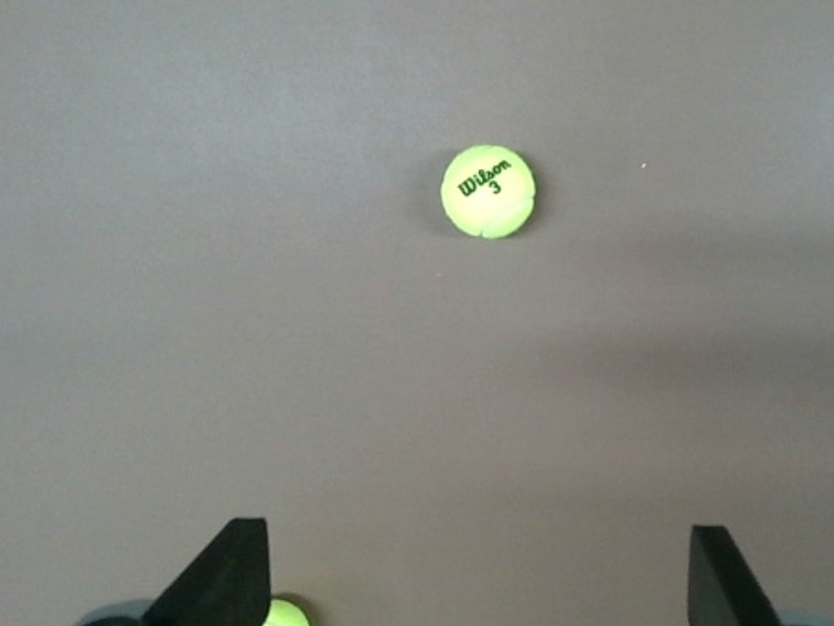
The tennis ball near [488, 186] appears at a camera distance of 506 millimetres.
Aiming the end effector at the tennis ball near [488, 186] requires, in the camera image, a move up.
